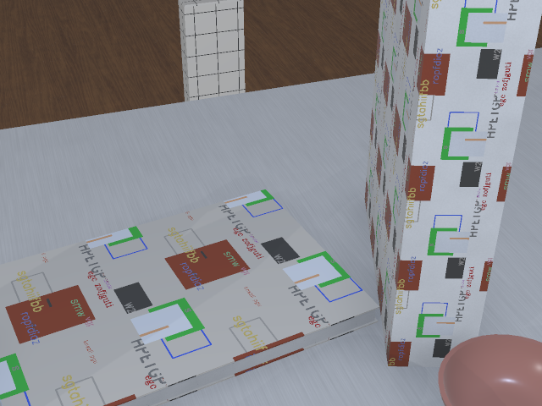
From the look of it, the point at column 435, row 402 is 49.3 centimeters from the camera.
When the point at column 173, row 233 and the point at column 491, row 83 are compared by camera distance, the farther is the point at column 173, row 233.
The vector from the point at column 433, row 210 to the point at column 218, row 287 has a length of 18.0 centimeters.
Going straight from the point at column 486, row 76 to the point at column 478, row 46 covers 1.7 centimeters.
In this photo, of the point at column 433, row 210 and the point at column 218, row 287, the more distant one is the point at column 218, row 287.
The image puts the point at column 478, row 46 at a depth of 39.4 centimeters.
